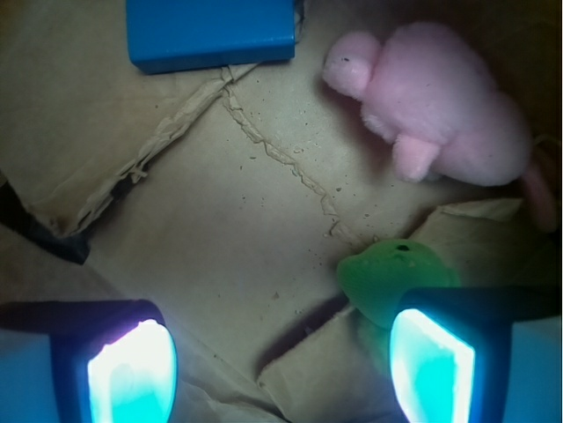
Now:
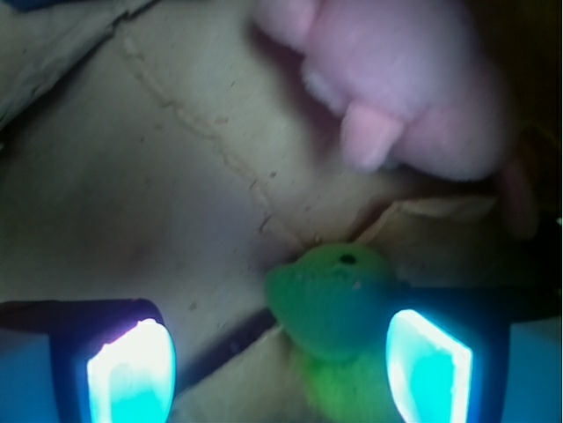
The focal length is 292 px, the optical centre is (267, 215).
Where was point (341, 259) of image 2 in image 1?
[398, 248]
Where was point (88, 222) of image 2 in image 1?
[203, 228]
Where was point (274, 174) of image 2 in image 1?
[340, 188]
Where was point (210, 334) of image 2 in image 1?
[290, 318]
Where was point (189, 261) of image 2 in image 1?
[275, 258]
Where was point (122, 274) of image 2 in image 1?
[226, 268]
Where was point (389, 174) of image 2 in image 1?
[433, 184]
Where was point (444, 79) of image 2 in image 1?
[467, 113]
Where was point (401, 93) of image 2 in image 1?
[436, 125]
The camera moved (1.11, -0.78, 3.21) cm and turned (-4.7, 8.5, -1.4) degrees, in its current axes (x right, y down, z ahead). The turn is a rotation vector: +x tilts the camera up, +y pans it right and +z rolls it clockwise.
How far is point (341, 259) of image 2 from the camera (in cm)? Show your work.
Match in image 1: (398, 248)
Lens distortion: small
Without the rotation = (398, 248) rotated by (4.7, -8.5, 1.4) degrees = (348, 225)
Parallax in y = 225 − 259 = -34 px
Pixels from centre = 225 − 215 = 10 px
Depth = (focal length × move down − pixels from centre × move ahead) / parallax = (292 × (-0.78) − 10 × 3.21) / (-34) = (-227.76 − 32.1) / (-34) = -259.86 / (-34) = 7.6 cm
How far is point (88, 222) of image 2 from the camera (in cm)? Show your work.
Match in image 1: (203, 228)
Lens distortion: small
Without the rotation = (203, 228) rotated by (4.7, -8.5, 1.4) degrees = (156, 202)
Parallax in x = 156 − 88 = 68 px
Pixels from centre = 156 − 267 = -111 px
Depth = (focal length × move right − pixels from centre × move ahead) / parallax = (292 × 1.11 − (-111) × 3.21) / 68 = (324.12 − (-356.31)) / 68 = 680.43 / 68 = 10.0 cm
